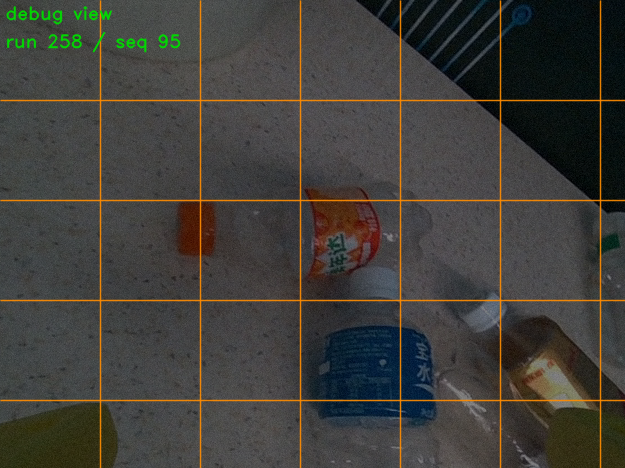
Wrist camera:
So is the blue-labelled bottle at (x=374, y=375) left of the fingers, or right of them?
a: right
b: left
a
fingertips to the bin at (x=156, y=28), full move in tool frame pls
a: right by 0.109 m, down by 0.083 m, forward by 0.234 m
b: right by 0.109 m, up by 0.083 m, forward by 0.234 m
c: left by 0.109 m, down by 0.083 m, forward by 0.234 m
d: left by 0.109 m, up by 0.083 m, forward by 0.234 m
d
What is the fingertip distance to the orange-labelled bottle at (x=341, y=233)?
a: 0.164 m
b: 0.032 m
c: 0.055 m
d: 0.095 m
a
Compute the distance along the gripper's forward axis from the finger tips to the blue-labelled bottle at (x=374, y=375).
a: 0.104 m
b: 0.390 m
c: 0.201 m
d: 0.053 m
a
